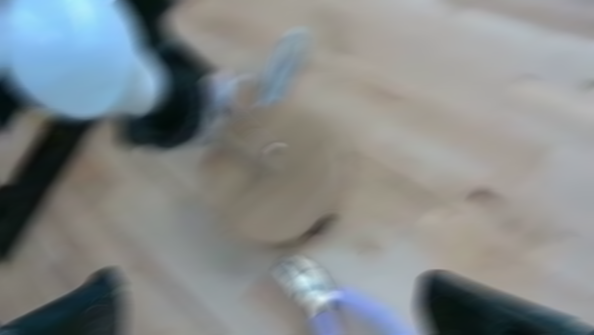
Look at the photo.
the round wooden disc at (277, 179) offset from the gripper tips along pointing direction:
29.5 cm
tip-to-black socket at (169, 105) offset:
left by 6.4 cm, then up by 2.6 cm, then forward by 23.2 cm
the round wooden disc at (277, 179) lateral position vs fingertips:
right by 2.8 cm
